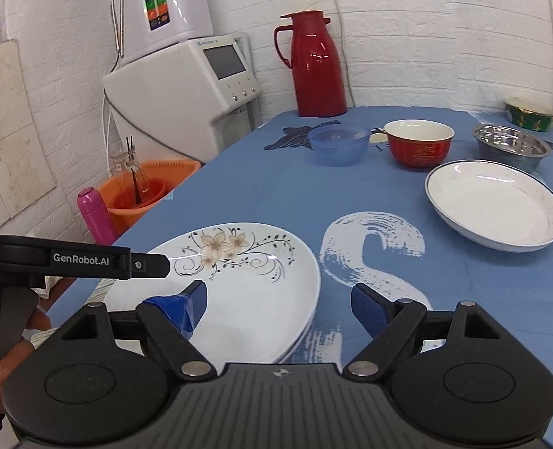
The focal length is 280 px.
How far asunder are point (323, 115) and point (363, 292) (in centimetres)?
65.9

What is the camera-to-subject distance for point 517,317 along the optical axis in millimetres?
152

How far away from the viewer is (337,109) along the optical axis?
690 millimetres

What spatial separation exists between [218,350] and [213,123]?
2.109 feet

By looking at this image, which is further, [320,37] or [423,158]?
[320,37]

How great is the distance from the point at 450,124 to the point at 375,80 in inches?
10.56

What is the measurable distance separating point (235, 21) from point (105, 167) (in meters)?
0.665

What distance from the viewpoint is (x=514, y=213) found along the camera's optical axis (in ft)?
0.774

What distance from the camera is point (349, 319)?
200mm

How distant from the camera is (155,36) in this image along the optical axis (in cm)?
60.8

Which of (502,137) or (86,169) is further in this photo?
(86,169)

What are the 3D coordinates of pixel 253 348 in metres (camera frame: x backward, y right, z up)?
(-0.183, -0.016, -0.085)

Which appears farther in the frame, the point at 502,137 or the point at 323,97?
the point at 323,97

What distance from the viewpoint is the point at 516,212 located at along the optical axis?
9.31 inches

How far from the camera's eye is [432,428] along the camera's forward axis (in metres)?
0.035

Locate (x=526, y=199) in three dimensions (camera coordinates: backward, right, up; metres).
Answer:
(-0.242, 0.299, 0.028)

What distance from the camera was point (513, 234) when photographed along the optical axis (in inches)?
8.41

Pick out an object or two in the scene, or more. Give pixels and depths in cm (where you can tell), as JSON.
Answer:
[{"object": "blue plastic bowl", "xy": [340, 143]}, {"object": "green bowl", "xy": [531, 114]}, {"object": "steel bowl", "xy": [511, 147]}, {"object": "red bowl", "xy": [420, 143], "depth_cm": 32.4}, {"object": "red thermos jug", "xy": [317, 63], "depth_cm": 63.3}]
